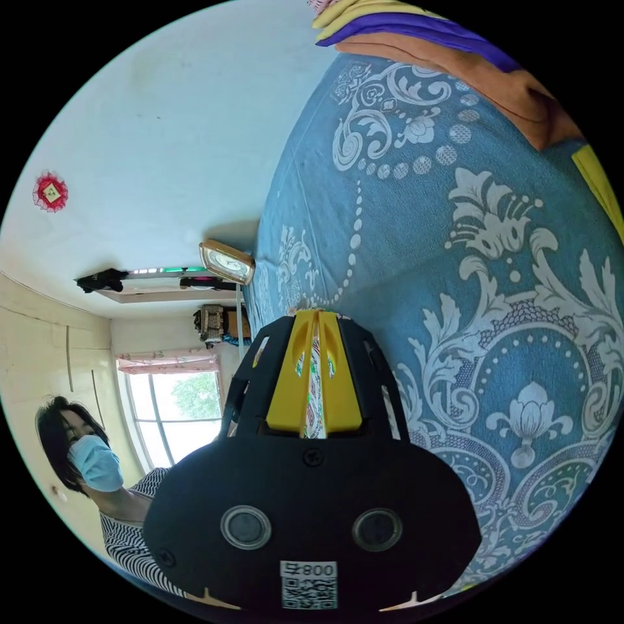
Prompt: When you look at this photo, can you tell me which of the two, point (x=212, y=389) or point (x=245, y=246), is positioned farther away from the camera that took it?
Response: Point (x=212, y=389).

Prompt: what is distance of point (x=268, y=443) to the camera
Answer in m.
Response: 0.047 meters.

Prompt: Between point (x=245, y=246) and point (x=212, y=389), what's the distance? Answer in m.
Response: 3.492 meters.

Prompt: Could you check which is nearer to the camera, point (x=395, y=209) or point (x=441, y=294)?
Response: Point (x=441, y=294).

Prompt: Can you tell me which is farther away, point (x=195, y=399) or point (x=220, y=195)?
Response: Point (x=195, y=399).

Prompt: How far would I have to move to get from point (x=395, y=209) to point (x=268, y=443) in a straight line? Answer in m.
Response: 0.224 meters.

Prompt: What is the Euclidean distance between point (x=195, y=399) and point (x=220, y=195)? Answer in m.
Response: 4.115 meters.

